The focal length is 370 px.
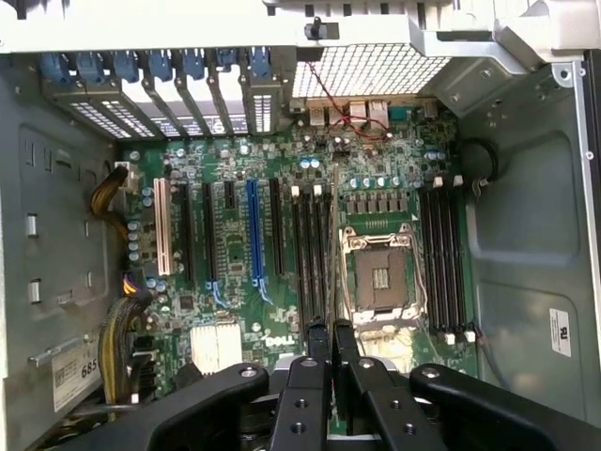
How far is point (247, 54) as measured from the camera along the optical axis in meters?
0.230

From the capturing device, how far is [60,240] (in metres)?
0.241

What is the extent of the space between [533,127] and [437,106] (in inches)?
3.98

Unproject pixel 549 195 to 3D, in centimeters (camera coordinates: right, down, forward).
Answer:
(17.3, -2.3, 25.3)

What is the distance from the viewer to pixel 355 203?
1.149 feet

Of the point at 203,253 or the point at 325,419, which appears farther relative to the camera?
the point at 203,253

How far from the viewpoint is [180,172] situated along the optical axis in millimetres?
341

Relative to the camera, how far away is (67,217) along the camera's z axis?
250mm

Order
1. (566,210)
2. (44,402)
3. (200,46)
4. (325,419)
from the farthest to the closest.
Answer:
(566,210), (44,402), (200,46), (325,419)

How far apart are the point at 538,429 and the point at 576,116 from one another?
213 mm

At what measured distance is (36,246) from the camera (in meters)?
0.215

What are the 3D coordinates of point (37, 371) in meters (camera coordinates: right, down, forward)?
(-0.151, 0.082, 0.210)

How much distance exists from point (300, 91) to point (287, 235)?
12.7 centimetres

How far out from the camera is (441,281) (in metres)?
0.355

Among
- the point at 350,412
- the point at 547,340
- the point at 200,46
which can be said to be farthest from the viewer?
the point at 547,340

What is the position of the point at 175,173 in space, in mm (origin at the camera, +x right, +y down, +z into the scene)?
(-114, -51, 338)

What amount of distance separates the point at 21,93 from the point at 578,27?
1.075 ft

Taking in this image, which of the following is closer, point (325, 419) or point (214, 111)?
point (325, 419)

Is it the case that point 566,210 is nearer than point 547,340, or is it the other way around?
point 566,210

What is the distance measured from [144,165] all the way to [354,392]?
303mm

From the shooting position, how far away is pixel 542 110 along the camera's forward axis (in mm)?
247

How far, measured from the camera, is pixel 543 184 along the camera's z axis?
0.851 ft

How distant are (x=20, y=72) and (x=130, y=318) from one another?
165mm
